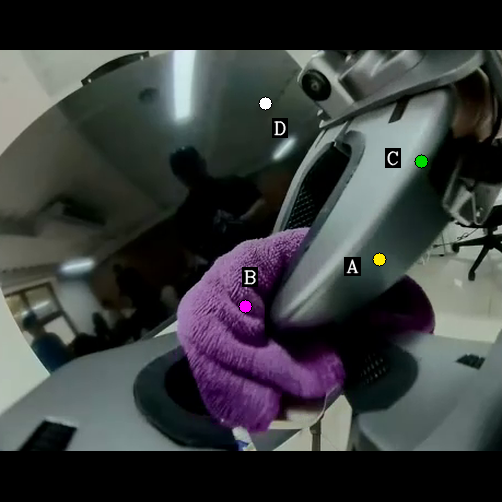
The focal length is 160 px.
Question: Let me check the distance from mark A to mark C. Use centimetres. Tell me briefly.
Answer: They're about 2.7 cm apart.

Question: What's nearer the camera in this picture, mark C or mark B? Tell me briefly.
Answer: Mark C, by the look of it.

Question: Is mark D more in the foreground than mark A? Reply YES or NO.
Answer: NO

